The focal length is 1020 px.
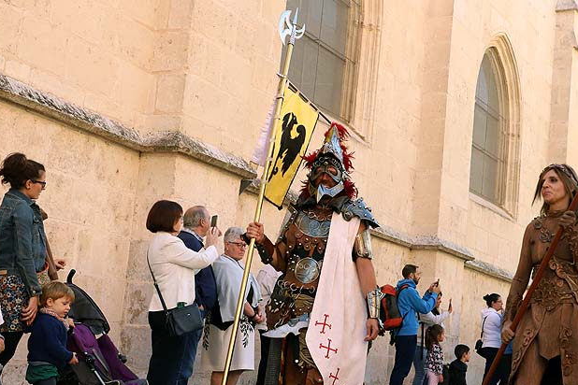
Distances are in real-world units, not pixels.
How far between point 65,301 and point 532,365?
9.82 feet

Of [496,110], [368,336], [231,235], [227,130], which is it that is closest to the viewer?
[368,336]

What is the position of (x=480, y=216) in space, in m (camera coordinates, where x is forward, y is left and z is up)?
(19.86, -3.77, -0.47)

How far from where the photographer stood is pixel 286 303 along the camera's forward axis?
21.7 feet

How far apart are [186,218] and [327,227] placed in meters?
2.33

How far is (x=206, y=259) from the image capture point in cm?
747

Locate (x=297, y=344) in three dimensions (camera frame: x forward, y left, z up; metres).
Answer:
(6.49, -0.06, -0.97)

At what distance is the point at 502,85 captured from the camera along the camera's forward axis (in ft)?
70.2

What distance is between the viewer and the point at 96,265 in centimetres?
1003

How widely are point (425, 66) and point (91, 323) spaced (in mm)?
10839

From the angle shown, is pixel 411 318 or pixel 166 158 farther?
pixel 411 318

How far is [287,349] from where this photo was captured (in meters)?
6.51

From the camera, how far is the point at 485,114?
20798 mm

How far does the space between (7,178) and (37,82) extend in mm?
2842

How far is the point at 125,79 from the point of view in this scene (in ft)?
34.6

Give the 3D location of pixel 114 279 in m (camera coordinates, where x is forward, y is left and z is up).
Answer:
(10.26, 1.74, -0.87)

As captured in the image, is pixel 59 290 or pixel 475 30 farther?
pixel 475 30

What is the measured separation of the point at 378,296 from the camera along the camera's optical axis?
666cm

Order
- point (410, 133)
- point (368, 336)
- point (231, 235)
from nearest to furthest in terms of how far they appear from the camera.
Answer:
point (368, 336) → point (231, 235) → point (410, 133)

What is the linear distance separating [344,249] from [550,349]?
4.89 ft

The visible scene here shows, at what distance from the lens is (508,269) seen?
830 inches

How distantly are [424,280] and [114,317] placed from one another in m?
7.15
